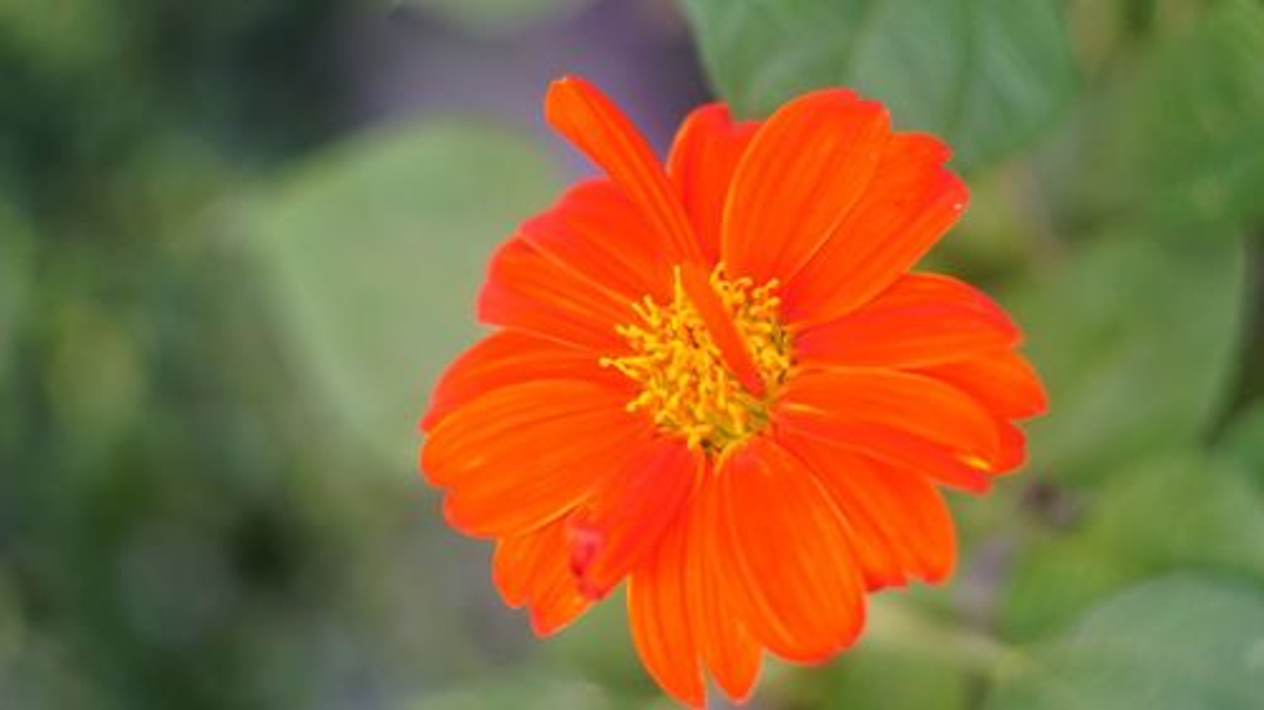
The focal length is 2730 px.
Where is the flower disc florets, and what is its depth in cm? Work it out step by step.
Location: (701, 362)
Opposite edges: (648, 413), (777, 284)
Size in pixels = √((777 - 648)² + (413 - 284)²) = 182 px
Physical size ≈ 1.9 cm
Distance = focal length · physical size / size in pixels = 2730 · 1.9 / 182 = 28.5 cm
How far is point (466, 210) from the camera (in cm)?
39.7
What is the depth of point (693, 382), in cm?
28.1
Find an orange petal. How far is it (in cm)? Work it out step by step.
Location: (719, 602)
Opposite edges: (709, 471), (736, 701)
Size in pixels = √((736 - 709)² + (701 - 471)²) = 232 px
Physical size ≈ 2.2 cm
Distance = focal length · physical size / size in pixels = 2730 · 2.2 / 232 = 25.9 cm
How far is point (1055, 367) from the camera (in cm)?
36.1
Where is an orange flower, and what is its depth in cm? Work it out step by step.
Location: (726, 387)
Opposite edges: (534, 625), (934, 140)
Size in pixels = √((934 - 534)² + (625 - 140)²) = 629 px
Physical size ≈ 6.1 cm
Distance = focal length · physical size / size in pixels = 2730 · 6.1 / 629 = 26.5 cm
